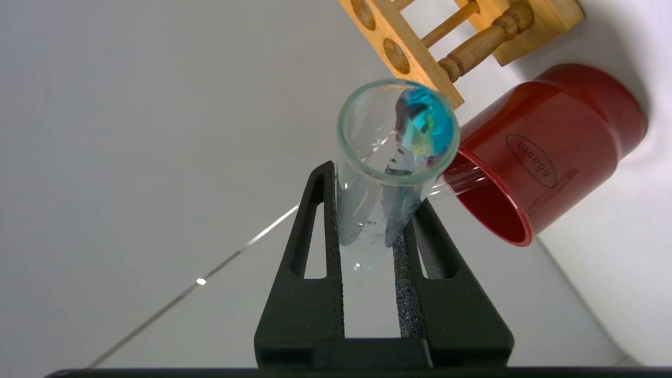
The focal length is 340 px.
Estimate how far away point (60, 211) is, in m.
0.39
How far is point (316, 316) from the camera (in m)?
0.07
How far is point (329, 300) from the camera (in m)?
0.08
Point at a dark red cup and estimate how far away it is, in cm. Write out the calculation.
Pixel: (547, 142)
Edge pixels: (502, 96), (586, 195)
Apparent size = √((586 − 502)² + (195 − 96)²) = 130 px
True size ≈ 7.4 cm
Depth = focal length × true size ÷ apparent size = 340 × 7.4 ÷ 130 = 19.4 cm
